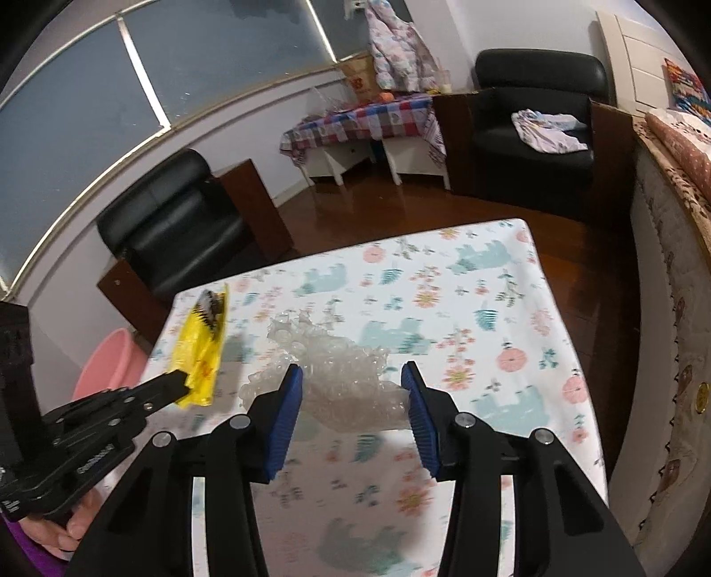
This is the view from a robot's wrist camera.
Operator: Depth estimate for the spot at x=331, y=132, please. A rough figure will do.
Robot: 1.52 metres
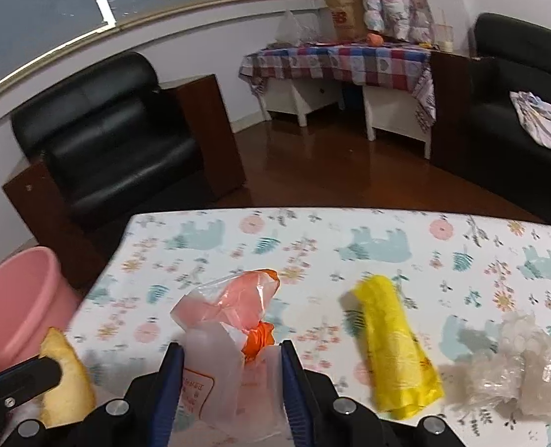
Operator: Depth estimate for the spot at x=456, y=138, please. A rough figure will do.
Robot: 1.10 metres
